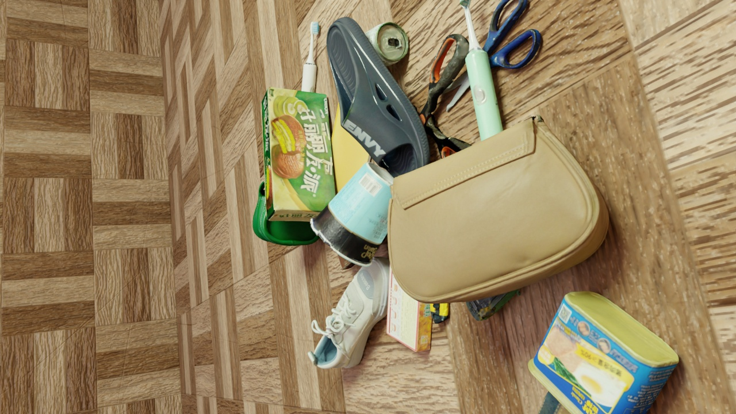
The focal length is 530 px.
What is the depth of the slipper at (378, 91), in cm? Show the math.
Opposite edges: (330, 26), (423, 165)
Actual span parallel to the image plane ≈ 23.3 cm
Span in the image = √((423 − 330)² + (165 − 26)²) = 167 px
Depth = focal length × actual span / span in the image = 530 × 23.3 / 167 = 73.9 cm
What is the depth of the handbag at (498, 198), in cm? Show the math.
Opposite edges: (390, 267), (590, 179)
Actual span parallel to the image plane ≈ 21.3 cm
Span in the image = √((590 − 390)² + (267 − 179)²) = 219 px
Depth = focal length × actual span / span in the image = 530 × 21.3 / 219 = 51.5 cm
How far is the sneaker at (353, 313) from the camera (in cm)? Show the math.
Opposite edges: (383, 258), (322, 369)
Actual span parallel to the image plane ≈ 20.0 cm
Span in the image = √((383 − 322)² + (369 − 258)²) = 127 px
Depth = focal length × actual span / span in the image = 530 × 20.0 / 127 = 83.5 cm
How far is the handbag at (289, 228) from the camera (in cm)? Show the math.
Opposite edges: (259, 186), (318, 239)
Actual span parallel to the image plane ≈ 15.0 cm
Span in the image = √((318 − 259)² + (239 − 186)²) = 79 px
Depth = focal length × actual span / span in the image = 530 × 15.0 / 79 = 100.6 cm
